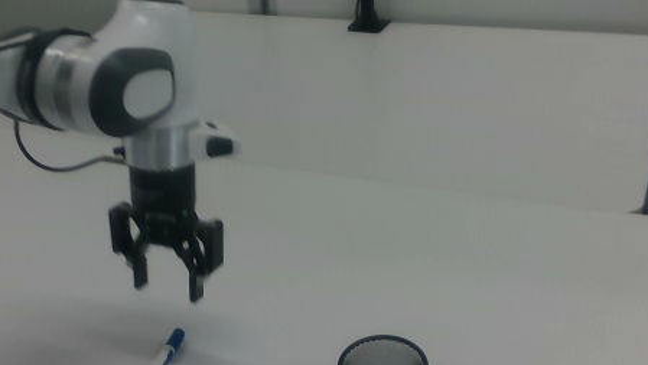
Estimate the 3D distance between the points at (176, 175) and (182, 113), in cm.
7.0
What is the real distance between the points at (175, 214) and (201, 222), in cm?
3.1
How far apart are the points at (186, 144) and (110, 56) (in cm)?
15.2
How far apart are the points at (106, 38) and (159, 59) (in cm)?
5.6
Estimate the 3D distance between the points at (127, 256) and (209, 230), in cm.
12.6
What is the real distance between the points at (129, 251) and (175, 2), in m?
0.310
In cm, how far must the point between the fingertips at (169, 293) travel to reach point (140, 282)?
3.8
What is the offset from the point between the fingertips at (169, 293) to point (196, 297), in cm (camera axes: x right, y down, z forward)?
3.4, 0.2, -2.8
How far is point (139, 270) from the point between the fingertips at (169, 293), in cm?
4.5
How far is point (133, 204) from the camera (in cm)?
97.9
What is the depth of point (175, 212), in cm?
96.9
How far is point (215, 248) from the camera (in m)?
0.986
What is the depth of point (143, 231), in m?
1.003
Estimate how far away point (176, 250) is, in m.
0.993
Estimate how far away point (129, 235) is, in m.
1.052
